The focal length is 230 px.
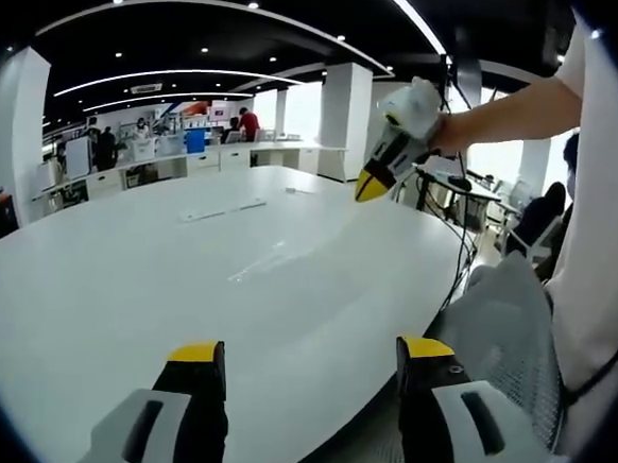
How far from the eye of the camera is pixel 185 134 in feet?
7.333

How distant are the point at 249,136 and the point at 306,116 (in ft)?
6.207

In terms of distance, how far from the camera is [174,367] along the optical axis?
70 mm

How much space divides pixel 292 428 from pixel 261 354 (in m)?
0.102

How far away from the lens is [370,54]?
3218mm

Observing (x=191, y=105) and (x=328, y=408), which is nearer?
(x=328, y=408)

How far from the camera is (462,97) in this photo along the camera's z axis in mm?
558

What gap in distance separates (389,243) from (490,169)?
3.941m

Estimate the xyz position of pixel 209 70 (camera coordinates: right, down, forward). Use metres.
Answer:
(-2.335, -3.817, 3.911)

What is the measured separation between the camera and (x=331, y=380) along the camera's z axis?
0.210m

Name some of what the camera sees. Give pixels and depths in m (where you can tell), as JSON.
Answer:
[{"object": "clear plastic zip bag", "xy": [265, 260]}, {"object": "white table", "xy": [122, 301], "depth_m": 0.264}, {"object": "grey mesh chair", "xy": [504, 332]}, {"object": "long flat strip", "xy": [223, 209], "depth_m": 0.647}]

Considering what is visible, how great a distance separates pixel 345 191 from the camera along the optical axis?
0.934 m

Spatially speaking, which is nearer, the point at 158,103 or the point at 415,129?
the point at 415,129

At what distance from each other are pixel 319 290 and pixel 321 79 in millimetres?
5942

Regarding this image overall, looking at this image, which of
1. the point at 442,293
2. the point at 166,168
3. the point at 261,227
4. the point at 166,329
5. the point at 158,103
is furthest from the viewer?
the point at 158,103

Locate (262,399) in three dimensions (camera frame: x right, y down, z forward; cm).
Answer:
(-4.8, 17.4, 18.2)

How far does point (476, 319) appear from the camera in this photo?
0.688 feet

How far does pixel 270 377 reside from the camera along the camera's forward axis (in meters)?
0.209
